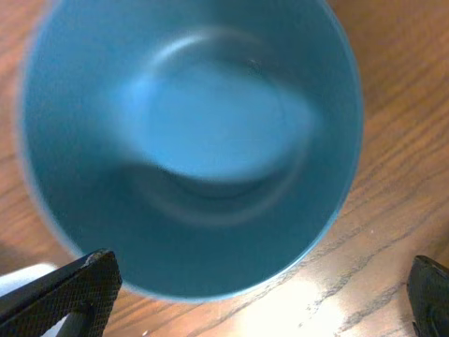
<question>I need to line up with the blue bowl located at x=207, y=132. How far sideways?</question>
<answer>4 cm to the left.</answer>
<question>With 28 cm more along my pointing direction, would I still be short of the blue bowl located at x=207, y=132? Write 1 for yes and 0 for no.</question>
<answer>0</answer>
